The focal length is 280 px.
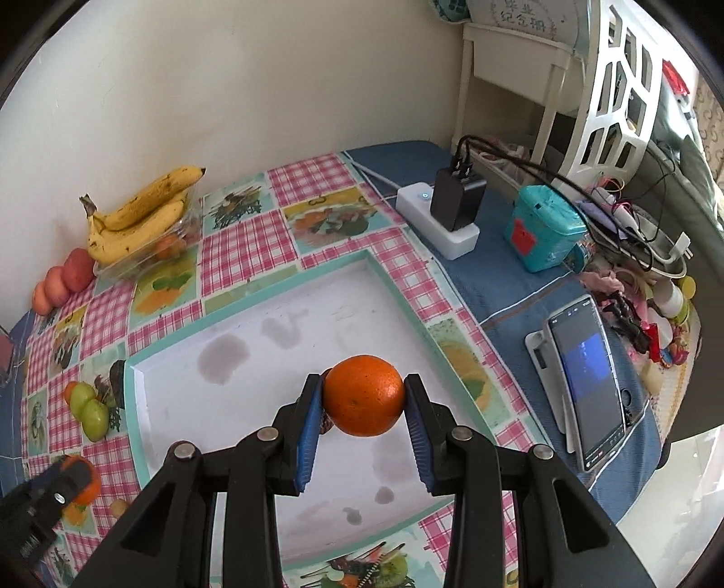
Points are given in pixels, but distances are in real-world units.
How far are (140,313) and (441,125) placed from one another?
62.6cm

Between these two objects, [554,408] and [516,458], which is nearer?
[516,458]

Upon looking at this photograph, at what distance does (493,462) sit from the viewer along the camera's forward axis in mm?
61

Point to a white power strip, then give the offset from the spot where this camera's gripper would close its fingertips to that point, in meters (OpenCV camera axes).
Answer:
(454, 242), offset (0.102, -0.112, 0.158)

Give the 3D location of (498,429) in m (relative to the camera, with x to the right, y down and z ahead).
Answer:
(0.120, 0.103, 0.205)

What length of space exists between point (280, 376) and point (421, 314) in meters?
0.145

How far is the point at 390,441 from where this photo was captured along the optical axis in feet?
0.670

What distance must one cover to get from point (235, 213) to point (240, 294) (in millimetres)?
169

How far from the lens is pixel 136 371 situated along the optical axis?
8.88 inches

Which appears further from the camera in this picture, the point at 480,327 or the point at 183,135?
the point at 183,135

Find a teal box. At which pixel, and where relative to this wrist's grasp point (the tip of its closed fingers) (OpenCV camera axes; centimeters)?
(545, 231), offset (19.8, -12.2, 11.3)

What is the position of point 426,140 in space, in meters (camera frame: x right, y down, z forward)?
(0.135, -0.348, 0.481)

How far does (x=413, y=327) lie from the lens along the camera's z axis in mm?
240

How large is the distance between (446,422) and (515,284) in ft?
0.836

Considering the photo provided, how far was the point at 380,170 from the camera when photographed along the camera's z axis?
1.337 feet

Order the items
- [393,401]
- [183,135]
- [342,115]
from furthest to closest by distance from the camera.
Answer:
[342,115], [183,135], [393,401]

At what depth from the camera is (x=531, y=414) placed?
20.8cm

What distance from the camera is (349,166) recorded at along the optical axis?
41.2 centimetres

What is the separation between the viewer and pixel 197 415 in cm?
21.5
